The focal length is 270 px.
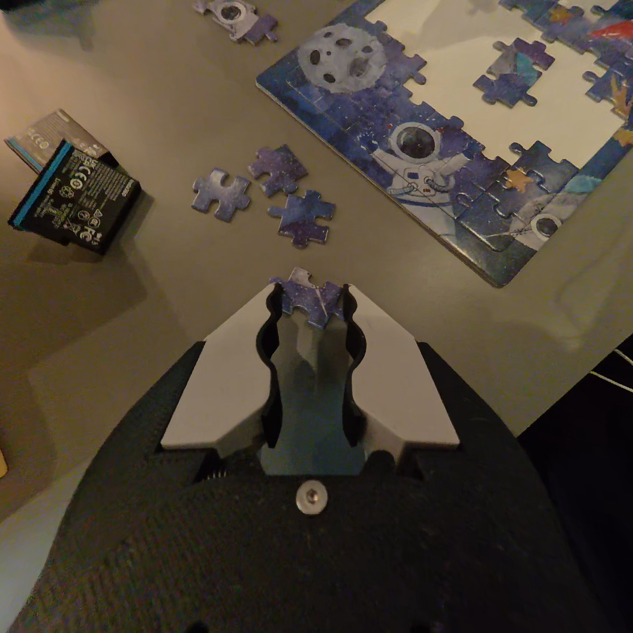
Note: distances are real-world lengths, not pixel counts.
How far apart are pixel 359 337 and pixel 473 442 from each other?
48mm

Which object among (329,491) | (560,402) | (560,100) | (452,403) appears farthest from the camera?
(560,100)

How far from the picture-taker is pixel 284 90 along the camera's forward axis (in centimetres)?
18.5

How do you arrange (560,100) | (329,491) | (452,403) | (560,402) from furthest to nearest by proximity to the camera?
(560,100) → (560,402) → (452,403) → (329,491)

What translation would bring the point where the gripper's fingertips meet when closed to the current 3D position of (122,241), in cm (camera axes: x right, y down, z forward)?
(-12.0, -3.2, 1.1)

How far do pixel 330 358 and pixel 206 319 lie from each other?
7.4cm

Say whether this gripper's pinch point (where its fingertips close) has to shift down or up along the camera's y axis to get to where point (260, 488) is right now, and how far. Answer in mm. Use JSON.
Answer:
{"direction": "down", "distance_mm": 48}

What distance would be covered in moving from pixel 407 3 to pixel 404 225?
0.602 ft

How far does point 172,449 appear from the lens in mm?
62

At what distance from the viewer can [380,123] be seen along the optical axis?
0.586ft

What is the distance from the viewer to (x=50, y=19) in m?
0.20

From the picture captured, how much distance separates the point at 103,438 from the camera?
140 millimetres

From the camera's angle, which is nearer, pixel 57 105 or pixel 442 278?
pixel 442 278

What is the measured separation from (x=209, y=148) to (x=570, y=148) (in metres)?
0.24

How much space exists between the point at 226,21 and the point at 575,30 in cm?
25.5

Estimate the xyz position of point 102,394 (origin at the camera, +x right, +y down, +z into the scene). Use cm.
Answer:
(-11.7, 4.3, 14.5)

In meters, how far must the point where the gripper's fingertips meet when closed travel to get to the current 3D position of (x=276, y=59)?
0.18

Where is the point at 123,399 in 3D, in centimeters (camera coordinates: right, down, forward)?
(-10.5, 4.5, 14.5)

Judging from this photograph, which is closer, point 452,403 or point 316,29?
point 452,403

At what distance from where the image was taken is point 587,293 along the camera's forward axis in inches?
5.98

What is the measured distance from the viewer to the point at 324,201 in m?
0.17

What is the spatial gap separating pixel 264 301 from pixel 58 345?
0.13 metres

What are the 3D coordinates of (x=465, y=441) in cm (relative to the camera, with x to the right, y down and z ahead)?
(3.6, 3.0, 6.4)

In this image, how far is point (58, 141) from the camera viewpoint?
16.5 centimetres

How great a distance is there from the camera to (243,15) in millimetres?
199

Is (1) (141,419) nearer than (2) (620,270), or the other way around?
(1) (141,419)

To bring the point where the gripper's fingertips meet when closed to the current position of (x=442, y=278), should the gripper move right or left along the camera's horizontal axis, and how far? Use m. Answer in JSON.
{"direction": "right", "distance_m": 0.074}
